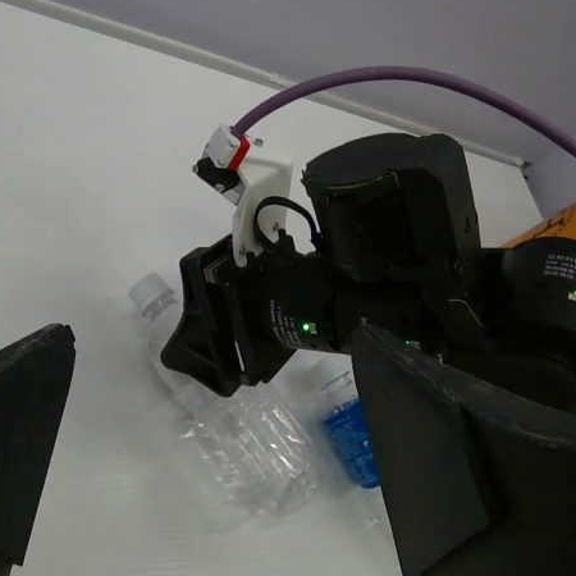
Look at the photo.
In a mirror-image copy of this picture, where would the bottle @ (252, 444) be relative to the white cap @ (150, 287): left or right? left
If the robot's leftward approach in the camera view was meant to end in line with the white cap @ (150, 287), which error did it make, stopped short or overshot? stopped short
